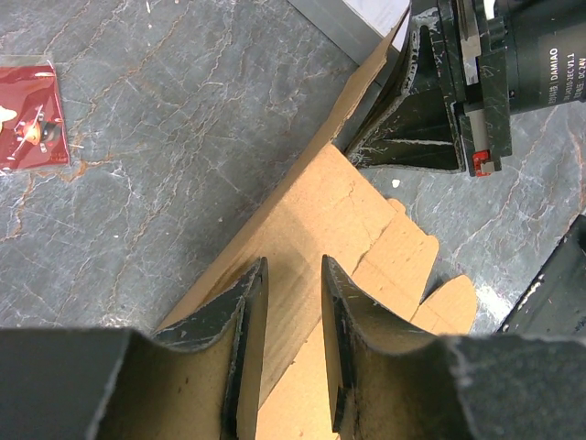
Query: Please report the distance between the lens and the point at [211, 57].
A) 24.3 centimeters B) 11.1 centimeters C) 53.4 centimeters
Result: A
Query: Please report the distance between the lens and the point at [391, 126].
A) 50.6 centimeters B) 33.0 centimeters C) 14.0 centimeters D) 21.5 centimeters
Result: D
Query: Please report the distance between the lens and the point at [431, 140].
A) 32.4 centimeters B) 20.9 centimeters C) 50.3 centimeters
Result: B
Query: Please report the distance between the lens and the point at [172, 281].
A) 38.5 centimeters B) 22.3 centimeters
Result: B
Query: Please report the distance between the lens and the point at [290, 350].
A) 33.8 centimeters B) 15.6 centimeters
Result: B
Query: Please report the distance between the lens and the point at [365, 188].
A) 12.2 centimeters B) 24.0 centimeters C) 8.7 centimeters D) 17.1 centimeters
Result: D
